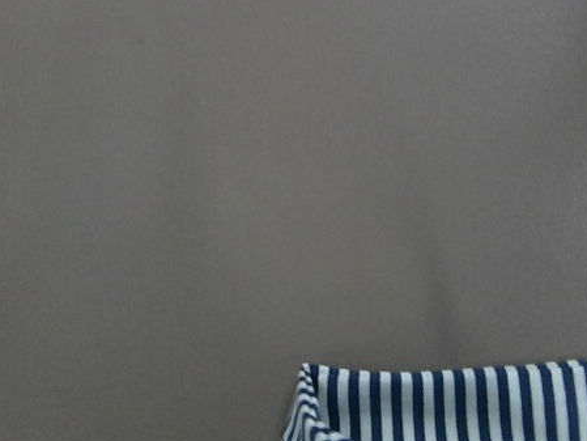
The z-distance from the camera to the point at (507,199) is 21 cm.
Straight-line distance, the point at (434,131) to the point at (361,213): 4 cm.
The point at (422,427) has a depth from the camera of 19 cm.
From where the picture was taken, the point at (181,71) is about 24 cm away.
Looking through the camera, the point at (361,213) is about 21 cm away.
